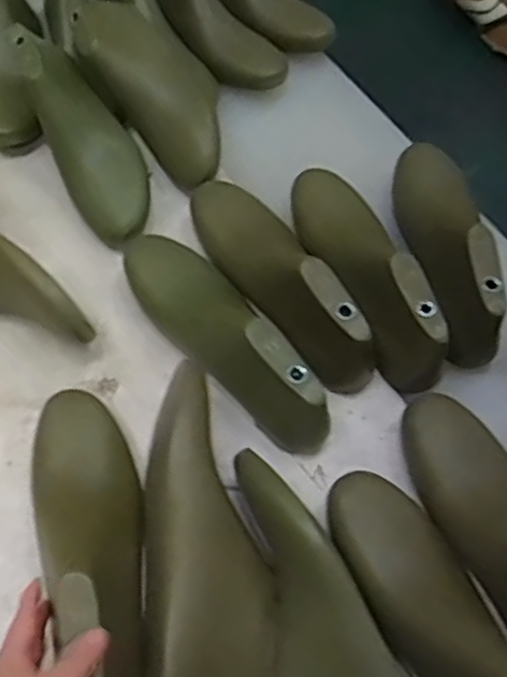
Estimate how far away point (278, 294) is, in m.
0.626
